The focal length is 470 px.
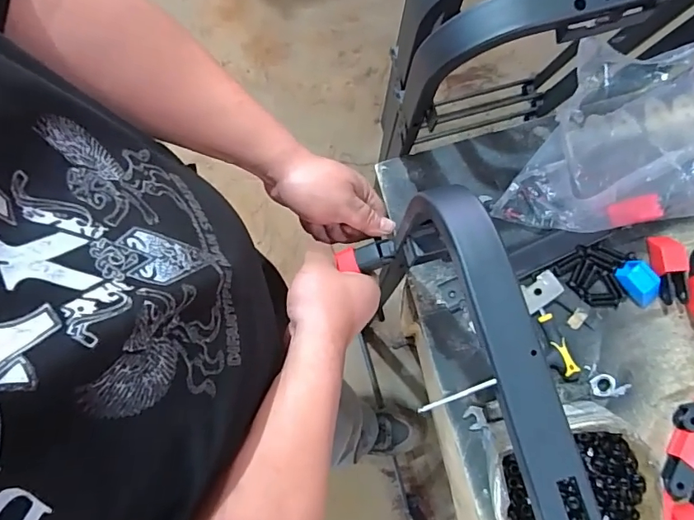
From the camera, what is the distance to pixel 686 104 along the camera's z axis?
1.982 feet

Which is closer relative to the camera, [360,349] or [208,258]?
[208,258]

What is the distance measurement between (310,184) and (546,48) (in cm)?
137.7

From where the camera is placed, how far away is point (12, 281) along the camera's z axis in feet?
0.706

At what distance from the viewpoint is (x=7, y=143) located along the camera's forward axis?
23.6 cm

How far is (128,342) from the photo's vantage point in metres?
0.249

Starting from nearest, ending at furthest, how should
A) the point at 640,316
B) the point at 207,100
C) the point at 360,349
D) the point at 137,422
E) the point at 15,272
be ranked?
the point at 15,272, the point at 137,422, the point at 207,100, the point at 640,316, the point at 360,349

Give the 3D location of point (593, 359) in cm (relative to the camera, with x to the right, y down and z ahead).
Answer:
(30.2, 12.3, 55.7)

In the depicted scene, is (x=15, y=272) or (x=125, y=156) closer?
(x=15, y=272)

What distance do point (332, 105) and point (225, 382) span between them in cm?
133.5

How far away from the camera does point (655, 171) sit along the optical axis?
507 millimetres

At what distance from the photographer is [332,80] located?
1.520m

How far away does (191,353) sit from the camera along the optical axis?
28.1cm

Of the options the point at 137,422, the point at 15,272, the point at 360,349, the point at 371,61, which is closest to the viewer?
the point at 15,272

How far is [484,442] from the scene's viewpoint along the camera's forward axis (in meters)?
0.550

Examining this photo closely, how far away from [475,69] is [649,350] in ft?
3.931

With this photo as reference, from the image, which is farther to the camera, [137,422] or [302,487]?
[302,487]

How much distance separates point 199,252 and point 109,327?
93 mm

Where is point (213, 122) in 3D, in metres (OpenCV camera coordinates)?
(-0.112, -0.116, 0.406)

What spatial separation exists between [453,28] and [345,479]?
1.249 meters

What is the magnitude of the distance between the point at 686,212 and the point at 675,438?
27.4cm

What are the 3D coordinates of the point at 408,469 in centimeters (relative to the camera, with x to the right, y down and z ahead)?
(17.2, 57.8, 129.6)

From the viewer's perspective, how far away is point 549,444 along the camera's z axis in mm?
249
